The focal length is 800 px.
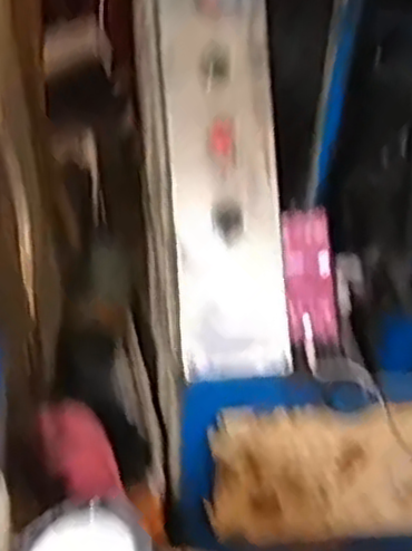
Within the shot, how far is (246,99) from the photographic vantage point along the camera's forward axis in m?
0.98

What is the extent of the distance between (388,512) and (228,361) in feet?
1.40

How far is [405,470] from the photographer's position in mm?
1118

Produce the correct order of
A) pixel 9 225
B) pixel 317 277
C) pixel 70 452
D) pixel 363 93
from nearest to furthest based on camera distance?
pixel 9 225 < pixel 70 452 < pixel 317 277 < pixel 363 93

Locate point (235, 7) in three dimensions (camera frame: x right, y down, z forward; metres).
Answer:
(0.032, -0.305, 0.938)

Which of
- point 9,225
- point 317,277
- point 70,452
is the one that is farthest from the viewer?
point 317,277

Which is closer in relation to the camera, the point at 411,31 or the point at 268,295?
the point at 268,295

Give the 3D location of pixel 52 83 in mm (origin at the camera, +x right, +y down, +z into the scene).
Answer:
(-333, -414, 1730)

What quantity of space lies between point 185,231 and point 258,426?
0.854ft

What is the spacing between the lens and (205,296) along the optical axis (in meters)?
0.94

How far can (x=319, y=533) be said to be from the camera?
47.03 inches

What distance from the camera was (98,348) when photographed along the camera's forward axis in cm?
123.6

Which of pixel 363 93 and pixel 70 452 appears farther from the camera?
pixel 363 93

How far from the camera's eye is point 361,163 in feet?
4.29

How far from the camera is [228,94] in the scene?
96.9 cm

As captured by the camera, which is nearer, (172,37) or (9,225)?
(9,225)

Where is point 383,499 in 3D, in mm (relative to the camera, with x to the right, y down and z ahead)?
(253, 321, 1162)

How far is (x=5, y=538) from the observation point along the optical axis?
656mm

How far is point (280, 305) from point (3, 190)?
42.3 centimetres

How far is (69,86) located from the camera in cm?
175.8

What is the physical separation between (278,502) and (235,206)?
0.43 m

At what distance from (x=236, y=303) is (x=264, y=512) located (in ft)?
1.22

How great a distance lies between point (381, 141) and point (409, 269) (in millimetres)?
299
